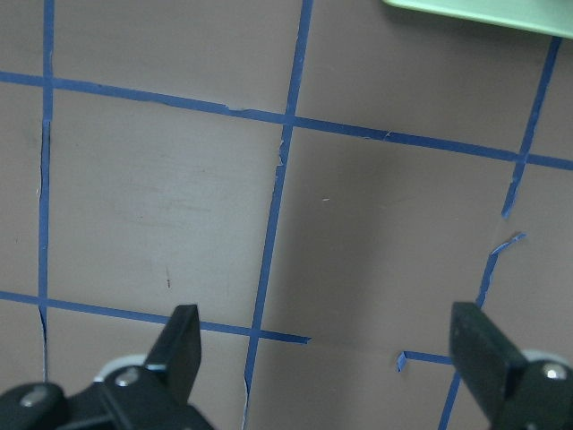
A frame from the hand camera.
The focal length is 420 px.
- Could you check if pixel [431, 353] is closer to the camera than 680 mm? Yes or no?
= Yes.
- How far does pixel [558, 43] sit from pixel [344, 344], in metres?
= 0.374
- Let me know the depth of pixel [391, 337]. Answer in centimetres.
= 47.1
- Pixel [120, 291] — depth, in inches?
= 18.1
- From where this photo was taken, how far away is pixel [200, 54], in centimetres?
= 40.0
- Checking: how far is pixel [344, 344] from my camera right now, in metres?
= 0.474
